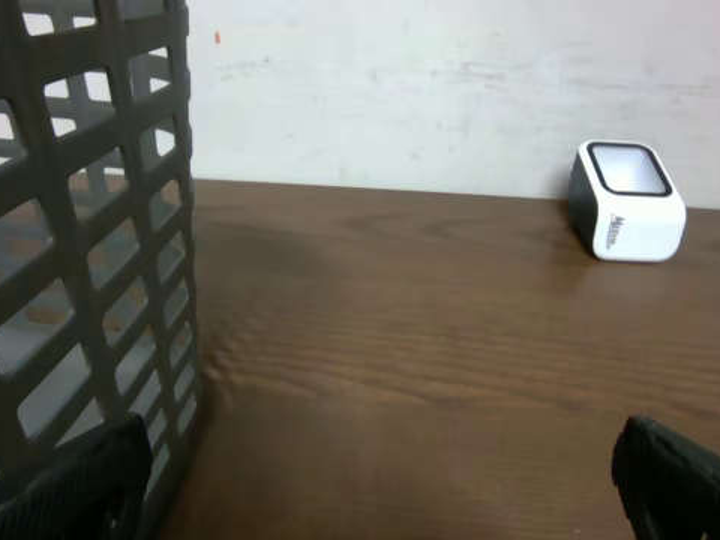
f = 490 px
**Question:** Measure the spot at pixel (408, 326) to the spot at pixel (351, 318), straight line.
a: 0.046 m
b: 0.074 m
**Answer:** a

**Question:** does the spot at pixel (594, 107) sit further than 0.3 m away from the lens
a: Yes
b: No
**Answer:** a

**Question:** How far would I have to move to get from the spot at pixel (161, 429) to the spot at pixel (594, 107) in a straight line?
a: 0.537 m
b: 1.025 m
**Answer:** a

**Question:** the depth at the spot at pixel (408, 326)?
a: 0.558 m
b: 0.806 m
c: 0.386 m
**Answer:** c

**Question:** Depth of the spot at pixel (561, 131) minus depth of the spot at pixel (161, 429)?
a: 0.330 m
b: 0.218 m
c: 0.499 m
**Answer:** a

